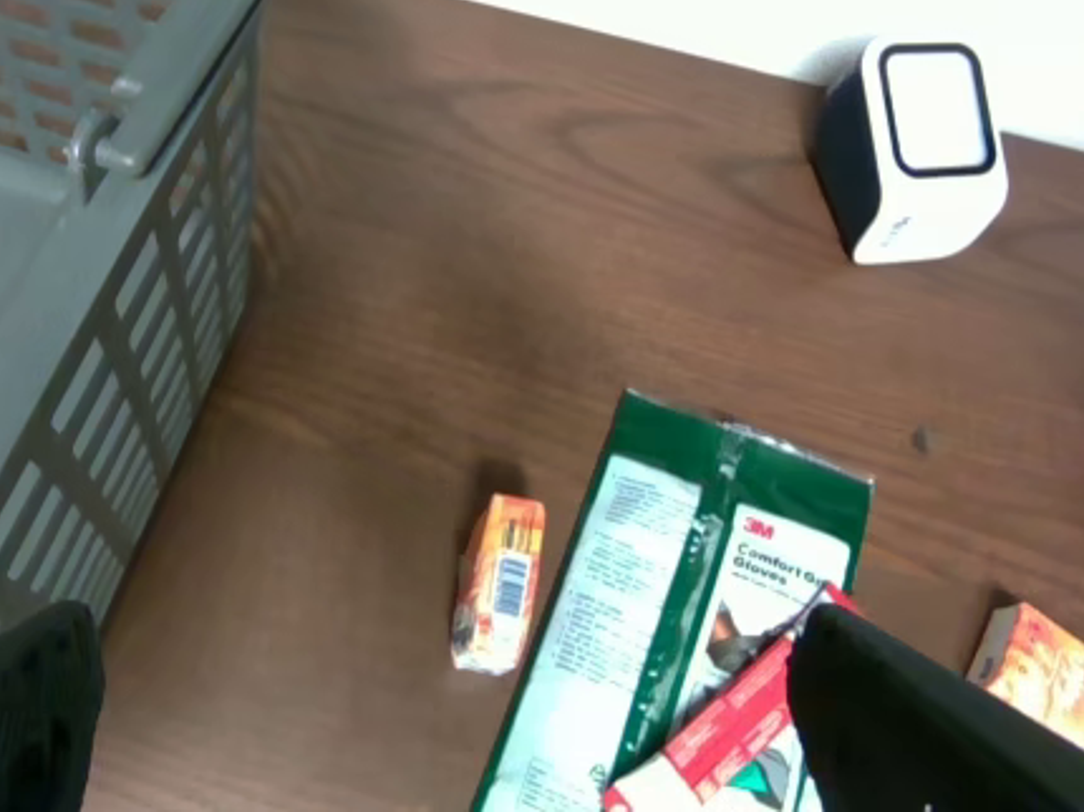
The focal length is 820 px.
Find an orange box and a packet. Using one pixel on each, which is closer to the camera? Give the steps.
Orange box: at (497, 588), depth ≈ 36.4 cm
Packet: at (722, 518), depth ≈ 42.4 cm
Depths: 36.4 < 42.4
Closer to the camera: orange box
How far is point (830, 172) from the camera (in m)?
0.544
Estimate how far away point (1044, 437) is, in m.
0.493
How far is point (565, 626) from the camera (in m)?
0.400
